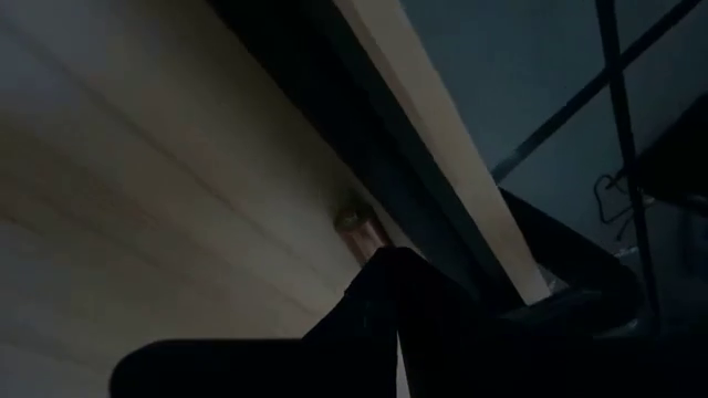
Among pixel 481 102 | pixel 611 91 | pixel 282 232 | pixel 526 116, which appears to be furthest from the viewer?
pixel 611 91

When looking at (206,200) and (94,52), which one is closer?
(94,52)

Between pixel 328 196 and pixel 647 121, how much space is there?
1985 millimetres

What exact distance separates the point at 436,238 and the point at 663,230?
2.543m

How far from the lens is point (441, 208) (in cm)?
11.7

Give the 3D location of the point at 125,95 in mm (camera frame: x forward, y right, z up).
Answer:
(88, -57, 26)

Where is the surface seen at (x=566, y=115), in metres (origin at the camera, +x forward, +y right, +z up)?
(1.322, 0.780, 0.323)

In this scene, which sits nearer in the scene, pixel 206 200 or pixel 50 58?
pixel 50 58

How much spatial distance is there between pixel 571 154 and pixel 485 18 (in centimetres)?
73.2

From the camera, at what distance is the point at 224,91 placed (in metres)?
0.096

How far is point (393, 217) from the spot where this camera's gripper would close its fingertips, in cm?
2.5

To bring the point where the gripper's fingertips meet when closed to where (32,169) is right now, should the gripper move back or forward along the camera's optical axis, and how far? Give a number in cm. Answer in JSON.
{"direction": "back", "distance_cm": 2.3}

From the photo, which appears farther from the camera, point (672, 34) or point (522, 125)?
point (672, 34)

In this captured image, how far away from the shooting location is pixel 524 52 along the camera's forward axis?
110.2 centimetres

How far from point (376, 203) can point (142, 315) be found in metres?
0.085

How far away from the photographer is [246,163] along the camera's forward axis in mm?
107

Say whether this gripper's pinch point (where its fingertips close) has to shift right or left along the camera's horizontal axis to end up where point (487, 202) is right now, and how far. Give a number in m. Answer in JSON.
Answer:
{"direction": "right", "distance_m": 0.044}

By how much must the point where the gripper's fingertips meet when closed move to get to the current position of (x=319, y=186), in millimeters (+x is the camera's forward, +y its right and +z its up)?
(10, -23, 24)

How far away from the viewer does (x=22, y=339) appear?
102 mm

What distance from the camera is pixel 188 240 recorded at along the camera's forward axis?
0.359ft

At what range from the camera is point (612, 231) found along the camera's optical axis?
1.800 m

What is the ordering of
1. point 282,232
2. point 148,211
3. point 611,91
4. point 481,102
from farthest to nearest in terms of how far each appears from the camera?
point 611,91
point 481,102
point 282,232
point 148,211

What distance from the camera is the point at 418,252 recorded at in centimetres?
14.0

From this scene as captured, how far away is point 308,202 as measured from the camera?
120 millimetres

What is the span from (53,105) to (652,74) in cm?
195.9

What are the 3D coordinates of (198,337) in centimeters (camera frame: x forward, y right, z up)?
(12.6, -5.6, -4.8)

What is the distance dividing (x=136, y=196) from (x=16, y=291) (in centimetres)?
4.1
